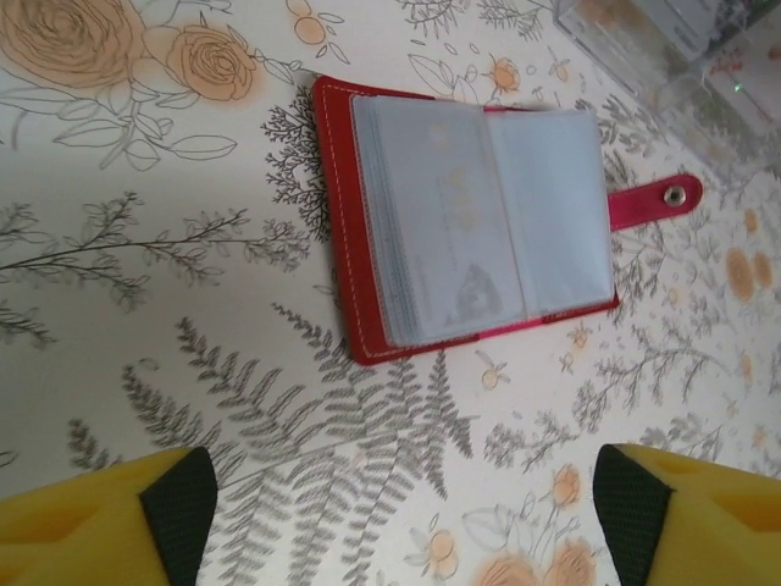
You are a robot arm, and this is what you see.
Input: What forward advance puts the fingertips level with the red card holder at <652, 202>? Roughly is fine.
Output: It's 0.18 m.
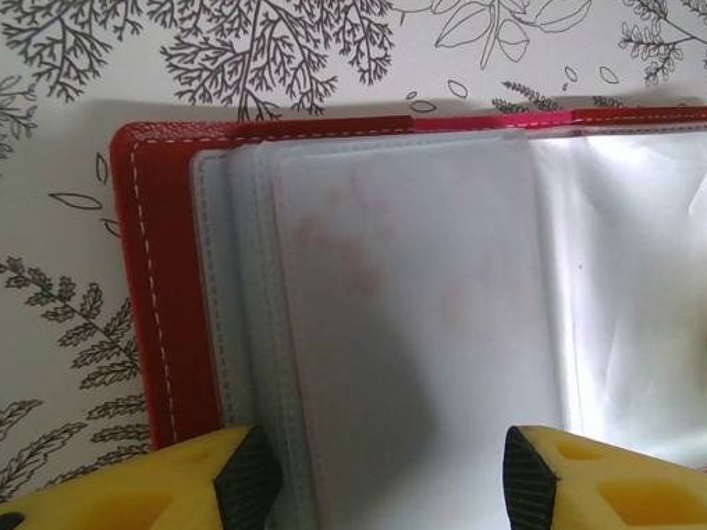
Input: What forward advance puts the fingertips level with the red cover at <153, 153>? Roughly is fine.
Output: It's 0.02 m.
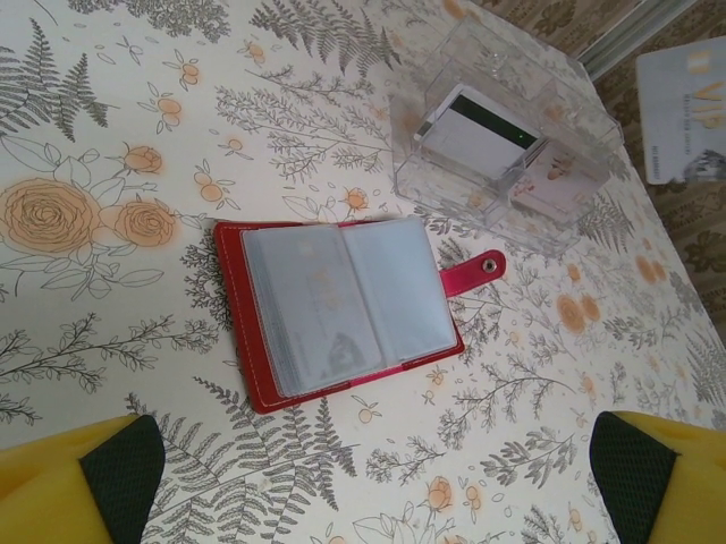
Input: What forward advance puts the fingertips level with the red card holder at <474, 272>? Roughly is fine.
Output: It's 0.23 m.
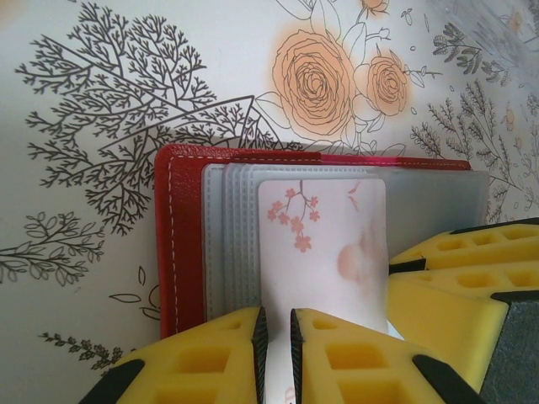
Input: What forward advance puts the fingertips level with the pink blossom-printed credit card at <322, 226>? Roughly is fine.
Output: It's 0.02 m.
